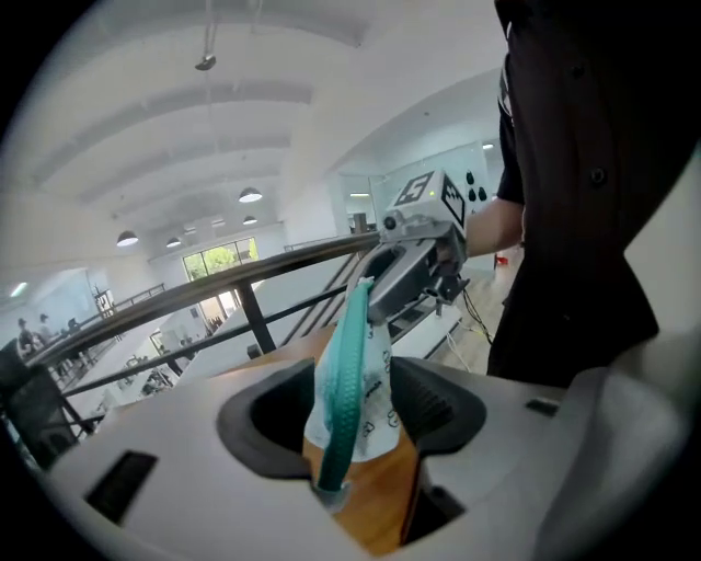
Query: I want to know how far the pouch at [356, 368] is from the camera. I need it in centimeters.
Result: Depth: 10.1 centimeters.
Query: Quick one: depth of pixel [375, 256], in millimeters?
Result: 203 millimeters, roughly.
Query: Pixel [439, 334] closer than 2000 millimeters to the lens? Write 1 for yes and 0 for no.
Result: 1
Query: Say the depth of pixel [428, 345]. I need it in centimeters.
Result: About 123.0 centimeters from the camera.
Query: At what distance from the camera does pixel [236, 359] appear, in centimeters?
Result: Approximately 175.6 centimeters.
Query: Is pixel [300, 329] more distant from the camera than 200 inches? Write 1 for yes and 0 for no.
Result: 0
